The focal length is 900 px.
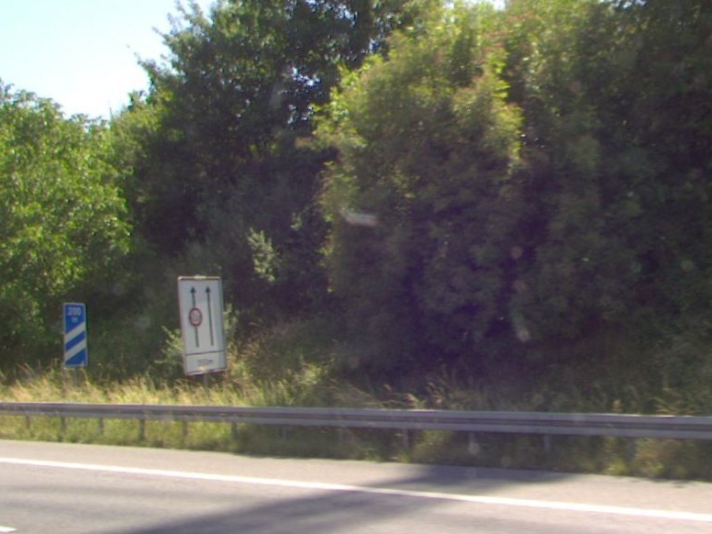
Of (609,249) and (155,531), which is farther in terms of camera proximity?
(609,249)

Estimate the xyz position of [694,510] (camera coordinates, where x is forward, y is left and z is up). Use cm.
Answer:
(889, -351, -242)

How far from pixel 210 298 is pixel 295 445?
18.2 feet

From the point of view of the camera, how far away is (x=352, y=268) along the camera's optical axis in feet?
62.5

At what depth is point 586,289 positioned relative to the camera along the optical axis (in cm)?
1762

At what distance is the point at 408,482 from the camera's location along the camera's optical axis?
11.6m

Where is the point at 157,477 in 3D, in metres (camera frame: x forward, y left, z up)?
(12.58, 2.72, -2.81)

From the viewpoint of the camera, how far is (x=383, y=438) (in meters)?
15.2

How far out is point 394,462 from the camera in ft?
47.2

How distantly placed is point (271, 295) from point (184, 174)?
29.6 feet

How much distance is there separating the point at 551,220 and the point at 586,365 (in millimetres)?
2936

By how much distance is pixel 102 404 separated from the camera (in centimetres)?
1969

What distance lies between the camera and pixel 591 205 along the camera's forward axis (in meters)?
17.1

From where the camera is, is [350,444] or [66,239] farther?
[66,239]

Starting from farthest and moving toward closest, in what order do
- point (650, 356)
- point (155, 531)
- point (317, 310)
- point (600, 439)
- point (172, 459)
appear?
point (317, 310), point (650, 356), point (172, 459), point (600, 439), point (155, 531)

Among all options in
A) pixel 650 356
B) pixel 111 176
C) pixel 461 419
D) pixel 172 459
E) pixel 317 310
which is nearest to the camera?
pixel 461 419

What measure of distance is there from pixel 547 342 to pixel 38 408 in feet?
38.3

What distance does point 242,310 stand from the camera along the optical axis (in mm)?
26187

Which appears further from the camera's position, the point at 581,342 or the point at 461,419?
the point at 581,342

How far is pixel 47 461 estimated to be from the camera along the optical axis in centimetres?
1522

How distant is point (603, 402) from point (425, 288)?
4.42 meters

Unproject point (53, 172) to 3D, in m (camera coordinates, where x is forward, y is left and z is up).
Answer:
(28.58, 8.99, 2.68)

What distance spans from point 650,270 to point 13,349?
67.7ft
